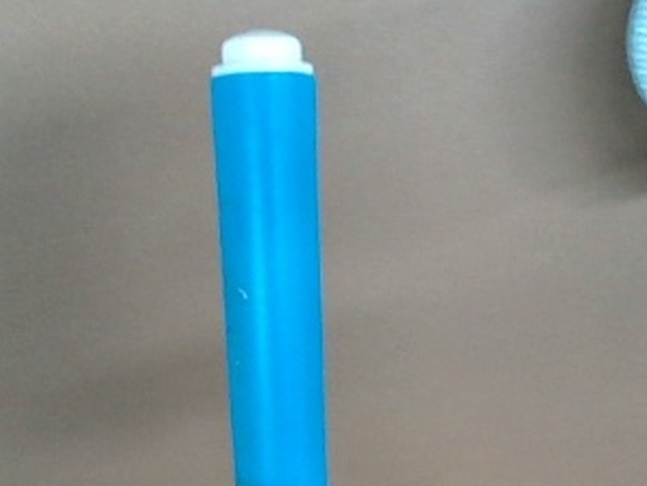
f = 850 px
(1) Less than 150 mm from the camera: is that where the surface at (x=513, y=338) is? Return a boolean.
Solution: false
(2) Roughly how far is the surface at (x=144, y=96) from the surface at (x=64, y=458) in the actual scene? Measure in millimeters. A rough figure will do. Just the number.
Solution: 160
(3) Where along the depth axis is the surface at (x=388, y=397), counting from the camera? Measure in millimeters. A rough figure will do. Just the number.
Solution: 360
(4) Where along the depth axis is the surface at (x=410, y=120), counting from the camera? Measure in millimeters. A rough figure will do. Just the number.
Solution: 325
(5) Which one is farther, camera-wise: the surface at (x=441, y=140) or the surface at (x=303, y=319)?
Solution: surface at (x=441, y=140)
(6) From where this photo was taken, how far away is the surface at (x=64, y=458)? Measure in millimeters. A rough figure will do. Just the number.
Solution: 362
(7) If I'm looking through this camera, how far away is the surface at (x=144, y=96)? Measure in millimeters. A rough figure will do. Just the number.
Solution: 319
